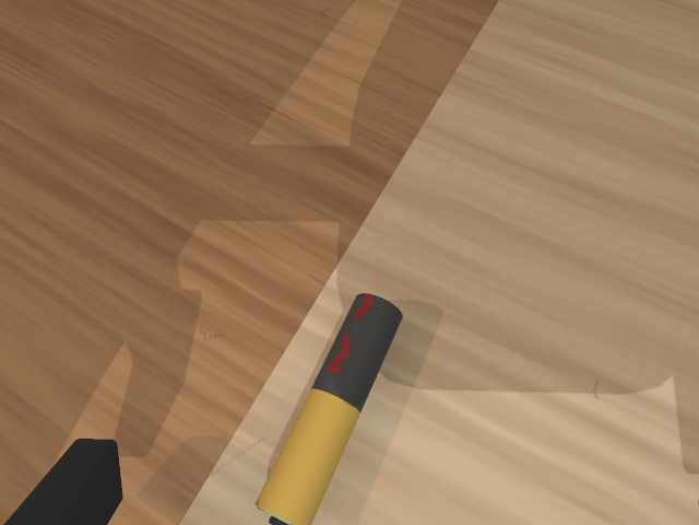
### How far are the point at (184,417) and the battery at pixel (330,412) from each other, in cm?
3.2 cm

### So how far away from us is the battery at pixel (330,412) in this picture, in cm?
10.5 cm

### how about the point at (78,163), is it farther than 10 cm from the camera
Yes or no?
yes

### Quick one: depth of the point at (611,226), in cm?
13.2 cm

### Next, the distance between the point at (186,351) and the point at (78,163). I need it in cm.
5.8 cm

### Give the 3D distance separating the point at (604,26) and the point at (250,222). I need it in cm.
11.1 cm

